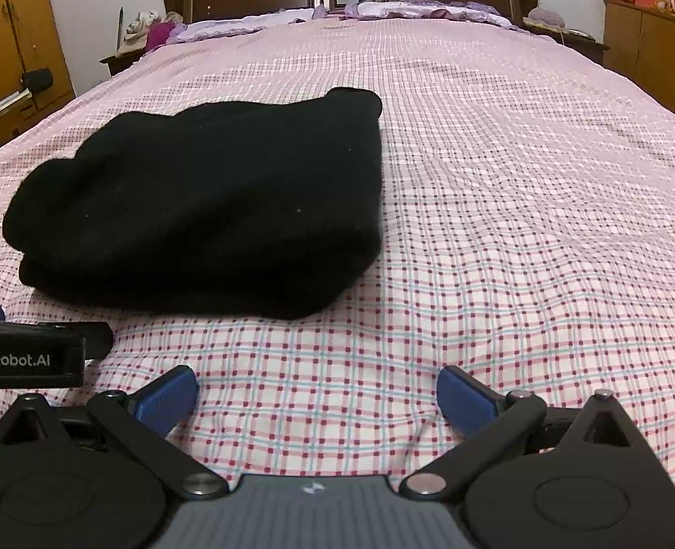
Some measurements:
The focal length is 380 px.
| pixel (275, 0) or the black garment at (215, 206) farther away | pixel (275, 0) |
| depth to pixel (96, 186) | 177 mm |
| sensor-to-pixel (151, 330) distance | 158 mm |
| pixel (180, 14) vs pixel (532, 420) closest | pixel (532, 420) |
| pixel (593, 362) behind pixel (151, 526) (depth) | 93 mm |
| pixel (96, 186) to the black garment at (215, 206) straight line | 90 mm |
